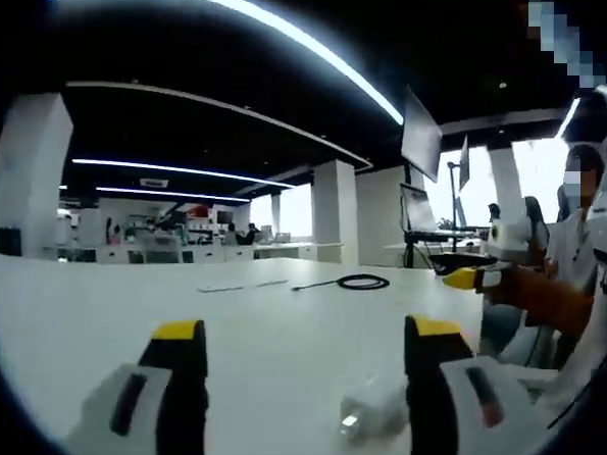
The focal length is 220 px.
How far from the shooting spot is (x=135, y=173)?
454.6 cm

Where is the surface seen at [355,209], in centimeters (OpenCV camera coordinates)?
(126.4, -43.0, 511.9)

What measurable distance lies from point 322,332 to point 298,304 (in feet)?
0.50

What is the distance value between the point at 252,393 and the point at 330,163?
510.8 cm

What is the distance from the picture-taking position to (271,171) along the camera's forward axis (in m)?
5.76

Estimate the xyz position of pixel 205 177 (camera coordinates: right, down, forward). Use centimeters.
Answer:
(-282.5, -144.4, 563.9)

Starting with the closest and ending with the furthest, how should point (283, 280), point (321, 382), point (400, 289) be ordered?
1. point (321, 382)
2. point (400, 289)
3. point (283, 280)

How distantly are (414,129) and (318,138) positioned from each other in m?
3.31

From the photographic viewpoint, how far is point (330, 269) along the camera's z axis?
92.9 cm

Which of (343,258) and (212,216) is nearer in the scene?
(343,258)

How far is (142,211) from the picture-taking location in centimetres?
535.9

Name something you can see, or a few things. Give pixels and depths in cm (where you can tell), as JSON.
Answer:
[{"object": "white shirt", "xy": [565, 245]}, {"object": "white desk", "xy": [276, 335], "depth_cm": 29.8}, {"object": "black Type-C cable", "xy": [362, 282]}, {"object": "small white charger adapter", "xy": [371, 417]}]

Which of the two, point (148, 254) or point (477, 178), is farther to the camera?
point (477, 178)

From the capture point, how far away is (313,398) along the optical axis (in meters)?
0.15

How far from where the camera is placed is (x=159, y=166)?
413.3 cm

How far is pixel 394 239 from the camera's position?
5.15 m

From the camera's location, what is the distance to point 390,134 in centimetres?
381.9

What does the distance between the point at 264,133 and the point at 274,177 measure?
2555 mm
